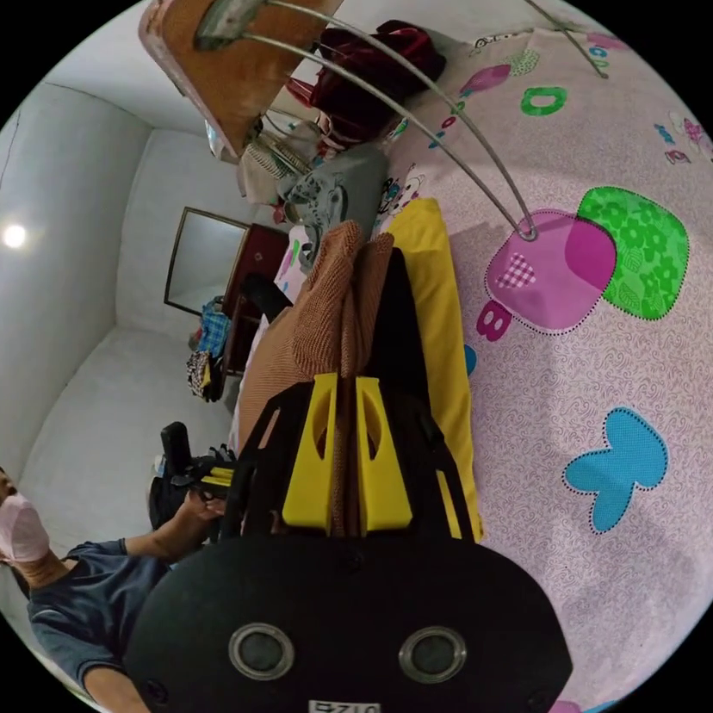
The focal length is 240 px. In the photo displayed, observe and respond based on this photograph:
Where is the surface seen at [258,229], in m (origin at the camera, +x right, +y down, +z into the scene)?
(-1.595, -2.136, 3.565)

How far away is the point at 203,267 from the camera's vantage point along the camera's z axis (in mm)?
4024

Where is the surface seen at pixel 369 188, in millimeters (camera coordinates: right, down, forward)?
(37, -431, 544)

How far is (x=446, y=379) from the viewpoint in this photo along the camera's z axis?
242 mm

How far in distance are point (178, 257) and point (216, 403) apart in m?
2.966

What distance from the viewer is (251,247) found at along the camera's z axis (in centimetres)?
361.8

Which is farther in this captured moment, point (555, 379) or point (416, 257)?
point (416, 257)

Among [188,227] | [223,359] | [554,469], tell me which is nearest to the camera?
[554,469]

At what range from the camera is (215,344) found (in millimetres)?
3897

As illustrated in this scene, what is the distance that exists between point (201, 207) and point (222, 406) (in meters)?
3.629

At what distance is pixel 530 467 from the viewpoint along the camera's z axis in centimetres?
21.0

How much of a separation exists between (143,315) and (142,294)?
0.513m

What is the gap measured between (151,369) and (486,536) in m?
5.071

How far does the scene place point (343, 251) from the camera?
0.250 m

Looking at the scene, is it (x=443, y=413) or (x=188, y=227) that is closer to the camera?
(x=443, y=413)

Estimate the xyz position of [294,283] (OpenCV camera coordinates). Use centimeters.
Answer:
(-29.2, -34.7, 110.4)

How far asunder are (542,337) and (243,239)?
4.561m

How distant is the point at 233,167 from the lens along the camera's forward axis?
3173mm

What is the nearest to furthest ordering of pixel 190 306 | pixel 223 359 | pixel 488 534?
1. pixel 488 534
2. pixel 223 359
3. pixel 190 306

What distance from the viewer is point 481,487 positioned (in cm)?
25.0

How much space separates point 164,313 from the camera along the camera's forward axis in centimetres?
422.1

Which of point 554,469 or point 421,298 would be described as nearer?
point 554,469

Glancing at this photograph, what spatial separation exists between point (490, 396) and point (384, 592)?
287 millimetres
